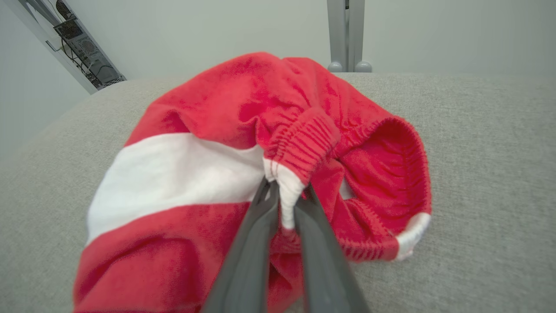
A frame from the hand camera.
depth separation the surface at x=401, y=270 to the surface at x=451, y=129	6.6 cm
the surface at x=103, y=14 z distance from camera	71.5 cm
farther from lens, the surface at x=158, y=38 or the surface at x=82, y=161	the surface at x=158, y=38
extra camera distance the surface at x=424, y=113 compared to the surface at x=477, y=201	6.9 cm
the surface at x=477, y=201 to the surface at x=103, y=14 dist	107.5 cm
